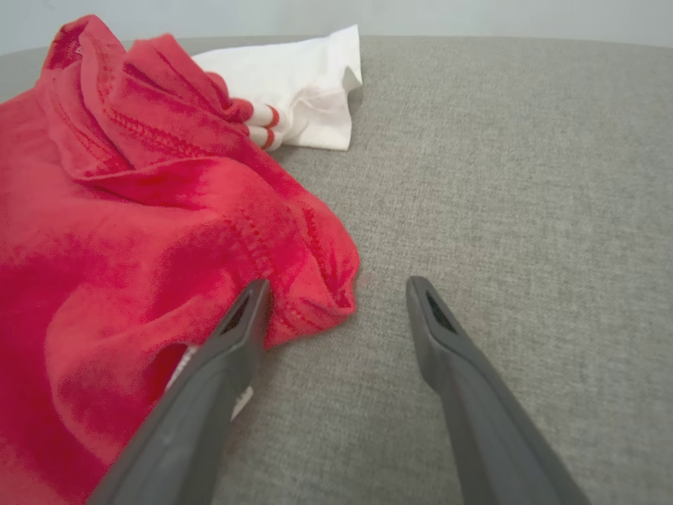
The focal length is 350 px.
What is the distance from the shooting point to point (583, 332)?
95 millimetres

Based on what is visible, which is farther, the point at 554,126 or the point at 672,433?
the point at 554,126

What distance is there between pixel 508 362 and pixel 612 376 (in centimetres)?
2.7

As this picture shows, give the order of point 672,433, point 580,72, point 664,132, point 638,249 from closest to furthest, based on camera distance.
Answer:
point 672,433 < point 638,249 < point 664,132 < point 580,72

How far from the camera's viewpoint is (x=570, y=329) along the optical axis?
9.6cm

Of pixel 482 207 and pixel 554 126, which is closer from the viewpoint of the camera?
pixel 482 207

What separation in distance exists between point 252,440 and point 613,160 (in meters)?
0.171

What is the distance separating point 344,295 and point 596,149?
0.127 meters

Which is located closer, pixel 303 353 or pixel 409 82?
pixel 303 353

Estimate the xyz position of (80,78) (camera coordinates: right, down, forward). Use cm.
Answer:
(-11.8, -8.0, 16.4)

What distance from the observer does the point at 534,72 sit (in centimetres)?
19.5

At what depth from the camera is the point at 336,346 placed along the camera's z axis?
10.6 cm

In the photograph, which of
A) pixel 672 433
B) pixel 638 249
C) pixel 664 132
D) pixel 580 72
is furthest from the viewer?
pixel 580 72

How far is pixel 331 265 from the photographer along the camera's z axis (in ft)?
0.387

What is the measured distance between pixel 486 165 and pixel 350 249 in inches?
2.85

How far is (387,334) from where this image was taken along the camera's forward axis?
0.346ft

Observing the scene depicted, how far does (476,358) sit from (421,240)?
0.057m

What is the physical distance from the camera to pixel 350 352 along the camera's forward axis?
10.4 cm

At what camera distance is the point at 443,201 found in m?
0.136

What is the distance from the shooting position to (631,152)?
0.453 ft

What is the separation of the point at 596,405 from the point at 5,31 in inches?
34.61

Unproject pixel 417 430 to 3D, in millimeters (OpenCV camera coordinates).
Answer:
(22, 48, 88)

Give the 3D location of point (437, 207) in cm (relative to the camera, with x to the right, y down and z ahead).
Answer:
(4.0, -1.8, 13.5)
